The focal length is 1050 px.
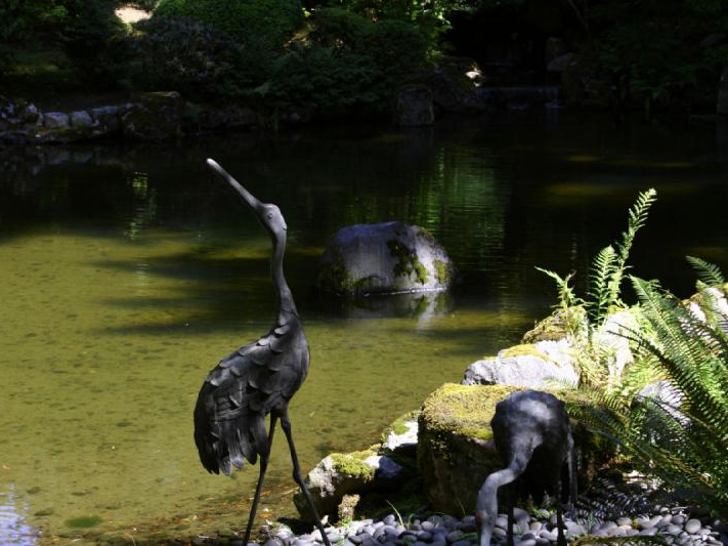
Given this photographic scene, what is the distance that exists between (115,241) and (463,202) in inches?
182

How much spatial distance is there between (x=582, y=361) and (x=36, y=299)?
5329 millimetres

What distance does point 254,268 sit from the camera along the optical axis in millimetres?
10077

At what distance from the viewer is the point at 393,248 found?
938 centimetres

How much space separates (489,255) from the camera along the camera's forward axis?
1064 centimetres

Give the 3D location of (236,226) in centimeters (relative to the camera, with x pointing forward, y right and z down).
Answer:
(1213, -148, -53)

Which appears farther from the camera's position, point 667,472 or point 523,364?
point 523,364

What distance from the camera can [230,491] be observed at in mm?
5401

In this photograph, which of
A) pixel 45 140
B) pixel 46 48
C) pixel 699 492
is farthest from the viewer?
pixel 46 48

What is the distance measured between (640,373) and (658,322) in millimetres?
733

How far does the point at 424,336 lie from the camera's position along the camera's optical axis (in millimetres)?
8063

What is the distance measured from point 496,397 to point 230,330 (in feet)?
12.5

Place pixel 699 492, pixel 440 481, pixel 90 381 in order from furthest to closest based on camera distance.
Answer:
pixel 90 381
pixel 440 481
pixel 699 492

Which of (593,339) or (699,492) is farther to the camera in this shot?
(593,339)

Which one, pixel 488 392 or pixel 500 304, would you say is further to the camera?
pixel 500 304

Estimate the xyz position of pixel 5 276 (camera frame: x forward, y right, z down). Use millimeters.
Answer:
(9745, -3338, 29)

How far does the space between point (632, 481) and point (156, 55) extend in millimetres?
18380

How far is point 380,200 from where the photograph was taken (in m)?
13.7

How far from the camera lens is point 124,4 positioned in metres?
26.5

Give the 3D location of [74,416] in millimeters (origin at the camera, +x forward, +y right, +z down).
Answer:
(6357, -1761, 871)

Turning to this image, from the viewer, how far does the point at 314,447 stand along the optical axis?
594 cm

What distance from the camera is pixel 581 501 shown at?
433 centimetres

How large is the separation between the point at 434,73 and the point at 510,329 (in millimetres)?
17597
